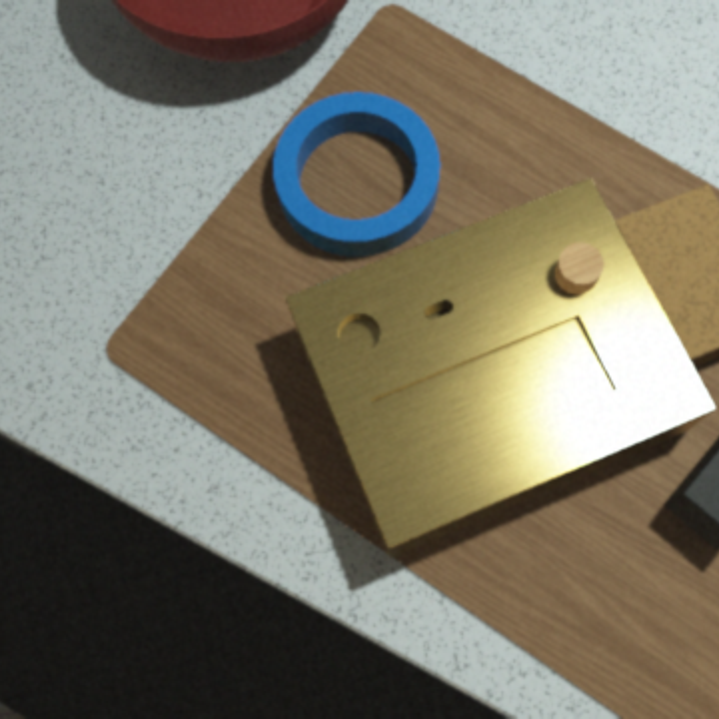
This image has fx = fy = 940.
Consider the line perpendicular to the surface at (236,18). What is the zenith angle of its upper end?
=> 0°
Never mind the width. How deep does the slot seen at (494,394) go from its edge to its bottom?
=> 0.6 centimeters
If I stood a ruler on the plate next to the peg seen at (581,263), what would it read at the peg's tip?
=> 1.5 centimeters
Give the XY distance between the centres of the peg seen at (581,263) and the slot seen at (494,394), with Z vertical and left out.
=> 8.6 centimeters
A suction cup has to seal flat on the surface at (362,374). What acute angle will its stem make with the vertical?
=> 0°
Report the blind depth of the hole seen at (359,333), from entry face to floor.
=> 1.0 centimeters
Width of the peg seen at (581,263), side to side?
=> 2.5 centimeters
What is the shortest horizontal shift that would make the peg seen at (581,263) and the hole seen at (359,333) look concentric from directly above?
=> 12.9 centimeters
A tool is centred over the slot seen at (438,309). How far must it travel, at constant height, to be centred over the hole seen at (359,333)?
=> 4.7 centimeters
